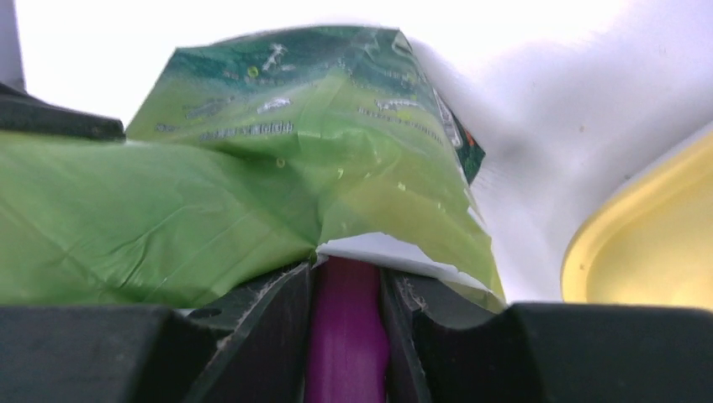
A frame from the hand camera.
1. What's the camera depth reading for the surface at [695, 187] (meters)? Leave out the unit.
0.155
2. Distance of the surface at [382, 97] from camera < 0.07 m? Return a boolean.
false
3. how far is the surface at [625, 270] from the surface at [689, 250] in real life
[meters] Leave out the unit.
0.026
